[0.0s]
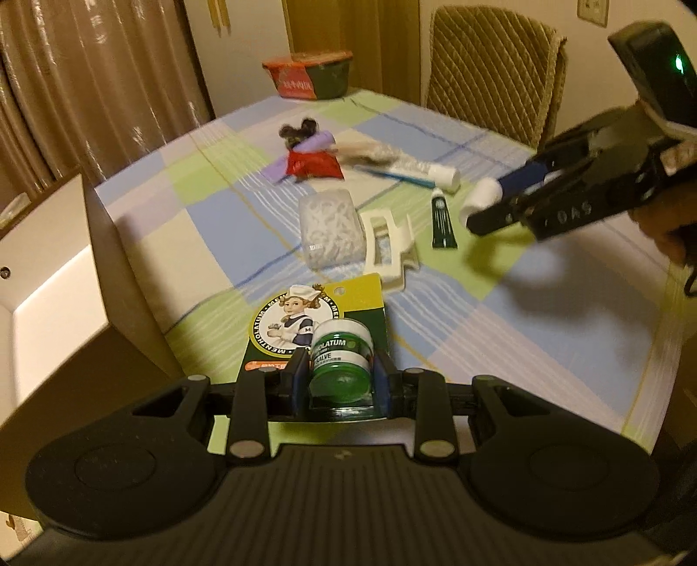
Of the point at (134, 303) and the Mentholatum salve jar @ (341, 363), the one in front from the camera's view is the Mentholatum salve jar @ (341, 363).
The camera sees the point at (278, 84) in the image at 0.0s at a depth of 23.5 in.
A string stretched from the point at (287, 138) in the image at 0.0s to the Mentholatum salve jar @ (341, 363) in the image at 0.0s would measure 15.8 in.
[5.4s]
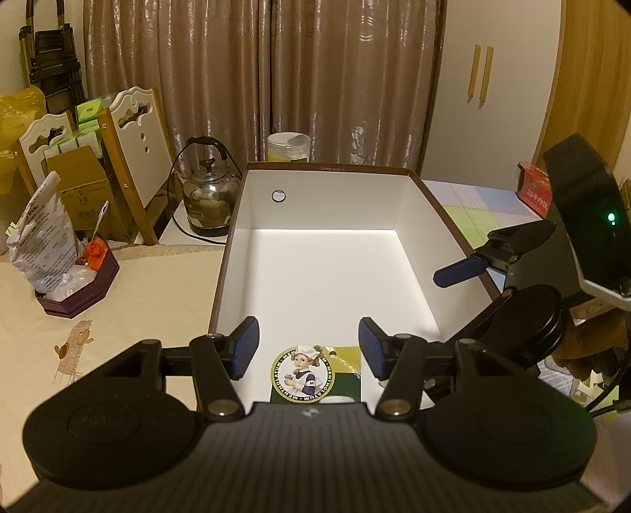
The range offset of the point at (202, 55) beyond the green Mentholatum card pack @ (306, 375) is 32.0 in.
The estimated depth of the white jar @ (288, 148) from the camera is 20.2 in.
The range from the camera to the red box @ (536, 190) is 21.8 in.
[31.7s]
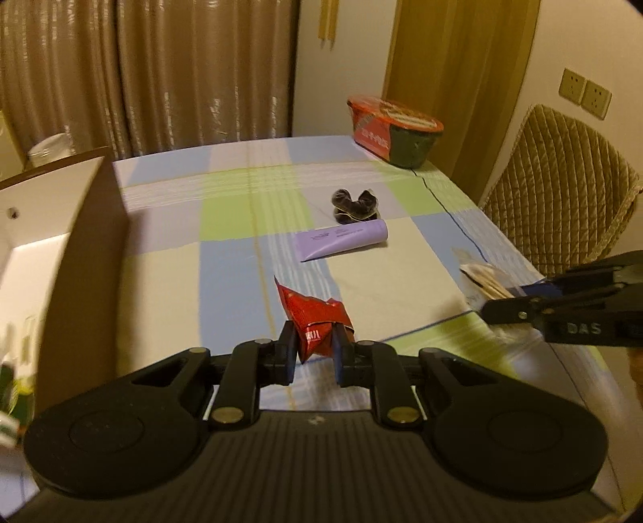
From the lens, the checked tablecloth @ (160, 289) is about 11.5 in away.
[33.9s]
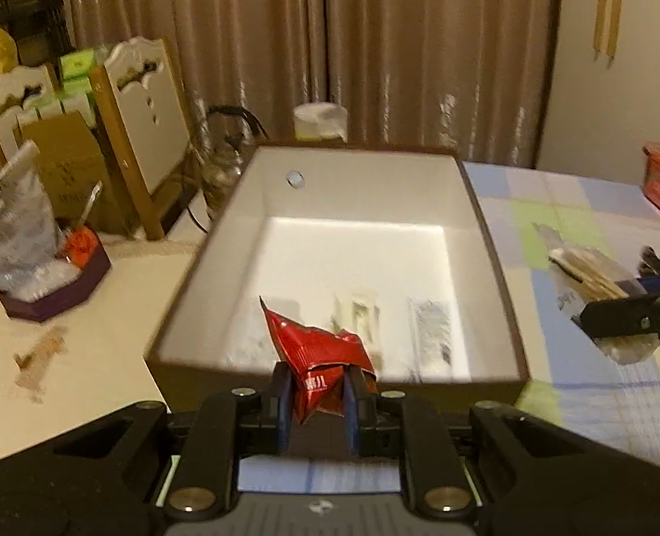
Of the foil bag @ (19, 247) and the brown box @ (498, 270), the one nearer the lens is the brown box.
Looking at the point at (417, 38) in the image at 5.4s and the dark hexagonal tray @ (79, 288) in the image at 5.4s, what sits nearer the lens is the dark hexagonal tray @ (79, 288) in the image at 5.4s.
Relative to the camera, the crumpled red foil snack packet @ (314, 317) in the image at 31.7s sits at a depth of 5.8 in.
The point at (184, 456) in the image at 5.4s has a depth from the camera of 1.7 in.
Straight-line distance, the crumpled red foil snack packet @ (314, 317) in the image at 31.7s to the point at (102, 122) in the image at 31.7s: 60.0 in.
